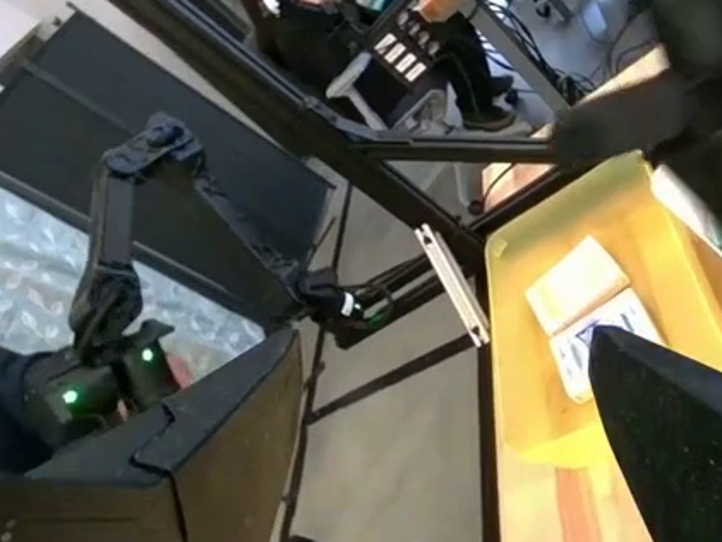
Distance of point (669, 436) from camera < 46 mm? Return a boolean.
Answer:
false
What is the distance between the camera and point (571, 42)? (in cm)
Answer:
221.0 cm
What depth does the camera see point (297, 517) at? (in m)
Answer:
2.256 m
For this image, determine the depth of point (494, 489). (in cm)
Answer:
51.5 cm
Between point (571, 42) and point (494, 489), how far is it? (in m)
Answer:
2.177 m
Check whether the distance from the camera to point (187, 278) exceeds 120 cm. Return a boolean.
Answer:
true
